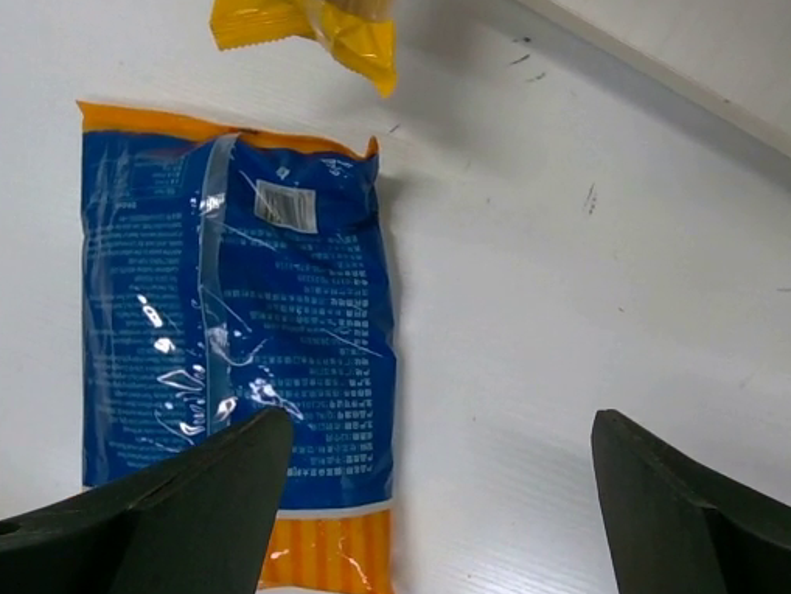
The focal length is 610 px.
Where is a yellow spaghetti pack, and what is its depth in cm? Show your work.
Pixel: (341, 11)
Opposite edges: (211, 27), (394, 35)
Apparent size = sqrt((394 - 211)**2 + (35 - 27)**2) = 183 px
Actual size ~ 7.8 cm
Distance = focal length * actual size / apparent size = 610 * 7.8 / 183 = 26.0 cm
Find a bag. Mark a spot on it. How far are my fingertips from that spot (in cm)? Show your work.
Where the fingertips would meet: pixel (438, 421), depth ~ 14.9 cm
Bag: pixel (236, 285), depth ~ 30.2 cm
Forward = object depth - fingertip depth = 30.2 - 14.9 = 15.3 cm
Right of the fingertips ~ -10.6 cm
Down from the fingertips ~ -4.7 cm
Distance = sqrt(forward**2 + right**2 + down**2) = sqrt(15.3**2 + (-10.6)**2 + (-4.7)**2) = 19.2 cm
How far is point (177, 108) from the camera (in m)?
0.347
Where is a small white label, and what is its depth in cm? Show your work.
Pixel: (282, 206)
Opposite edges: (256, 201), (315, 213)
Apparent size = sqrt((315 - 256)**2 + (213 - 201)**2) = 60 px
Actual size ~ 3.1 cm
Distance = focal length * actual size / apparent size = 610 * 3.1 / 60 = 31.5 cm
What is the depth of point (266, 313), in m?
0.306
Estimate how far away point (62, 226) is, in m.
0.351
